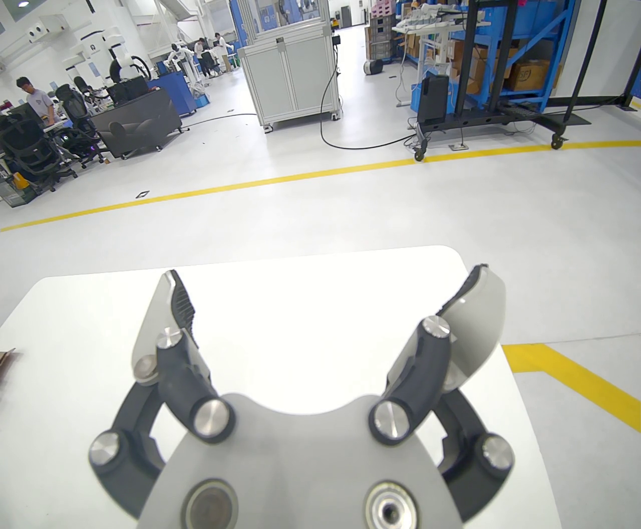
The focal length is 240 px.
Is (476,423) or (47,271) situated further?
(47,271)

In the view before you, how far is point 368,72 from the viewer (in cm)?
409.4

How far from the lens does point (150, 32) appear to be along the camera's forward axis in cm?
490.9

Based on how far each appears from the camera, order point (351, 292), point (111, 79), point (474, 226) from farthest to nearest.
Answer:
point (111, 79), point (474, 226), point (351, 292)

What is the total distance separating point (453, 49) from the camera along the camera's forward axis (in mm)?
1821

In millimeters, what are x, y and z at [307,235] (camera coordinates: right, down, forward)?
(-23, -111, 1454)

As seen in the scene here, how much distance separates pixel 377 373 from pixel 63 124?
4832 millimetres

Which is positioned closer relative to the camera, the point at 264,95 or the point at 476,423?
the point at 476,423

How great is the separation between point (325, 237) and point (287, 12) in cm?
236.5

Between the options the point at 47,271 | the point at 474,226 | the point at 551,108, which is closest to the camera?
the point at 474,226

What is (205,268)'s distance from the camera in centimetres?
50.3

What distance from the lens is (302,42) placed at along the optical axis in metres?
2.143

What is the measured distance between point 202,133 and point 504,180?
3705 millimetres

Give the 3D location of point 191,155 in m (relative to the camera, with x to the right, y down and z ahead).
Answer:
(-1.469, -1.213, 2.895)

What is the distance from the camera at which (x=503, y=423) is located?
0.239 metres

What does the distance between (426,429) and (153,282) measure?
0.545 metres

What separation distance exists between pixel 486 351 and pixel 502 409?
27.3cm

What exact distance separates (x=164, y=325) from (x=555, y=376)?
3.680 feet

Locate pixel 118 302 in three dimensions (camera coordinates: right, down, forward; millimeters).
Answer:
(-397, 101, 481)

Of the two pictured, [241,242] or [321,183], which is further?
[321,183]

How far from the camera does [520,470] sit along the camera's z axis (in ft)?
0.684

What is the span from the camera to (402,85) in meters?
3.323

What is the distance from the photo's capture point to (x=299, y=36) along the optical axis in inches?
83.46
